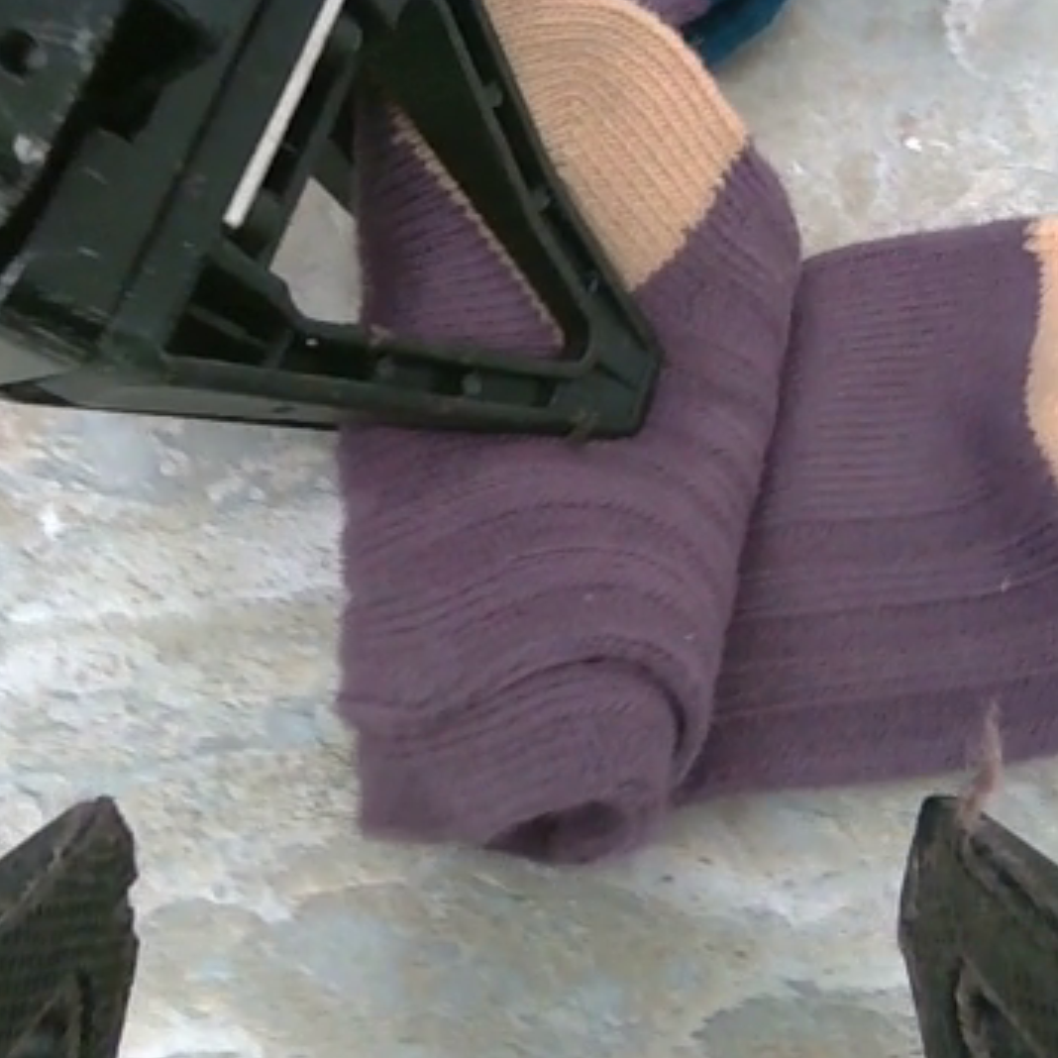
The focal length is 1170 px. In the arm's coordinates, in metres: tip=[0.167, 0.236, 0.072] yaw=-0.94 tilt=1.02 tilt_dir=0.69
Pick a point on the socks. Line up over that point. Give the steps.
Socks: at (527, 589)
Where the gripper would land: (571, 976)
Gap right in the picture ≈ -0.002 m
Gap up in the picture ≈ 0.038 m
Picture right, in the arm's axes = (cos(yaw), sin(yaw)) = (cos(-0.94), sin(-0.94)) = (0.590, -0.808)
Picture up, in the arm's axes = (-sin(yaw), cos(yaw)) = (0.808, 0.590)
Move = gap right × picture right + gap up × picture up = -0.002 × (0.590, -0.808) + 0.038 × (0.808, 0.590) = (0.030, 0.024) m
Target = tip + move = (0.167, 0.236) + (0.030, 0.024) = (0.197, 0.260) m
Length of the move = √(0.030² + 0.024²) = 0.038 m
Lined up already (within 0.02 m)? 0.038 ≥ 0.02, so no
